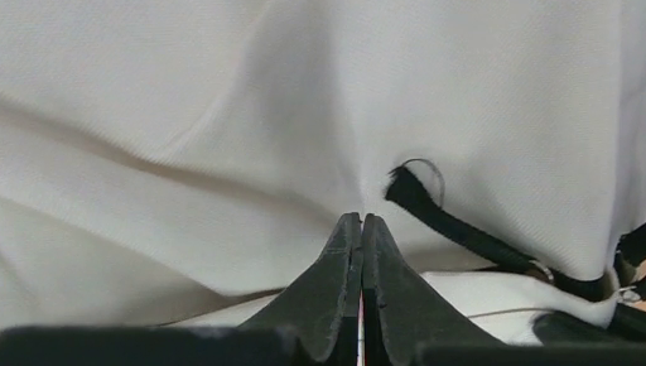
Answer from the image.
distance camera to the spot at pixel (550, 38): 142 mm.
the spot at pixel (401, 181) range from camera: 166 mm.
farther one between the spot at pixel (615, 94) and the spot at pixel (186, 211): The spot at pixel (186, 211).
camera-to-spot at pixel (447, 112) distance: 158 mm.
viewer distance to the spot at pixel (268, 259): 174 mm.
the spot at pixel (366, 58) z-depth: 153 mm.
